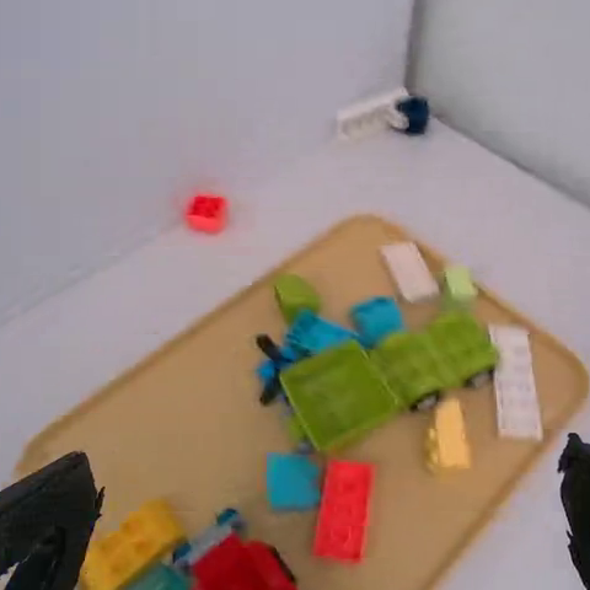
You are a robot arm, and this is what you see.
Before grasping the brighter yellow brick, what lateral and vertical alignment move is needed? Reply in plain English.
Shift 122 mm left and 200 mm down.

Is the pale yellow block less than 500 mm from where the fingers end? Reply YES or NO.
YES

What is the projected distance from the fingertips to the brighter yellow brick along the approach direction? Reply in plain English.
I'd say 133 mm.

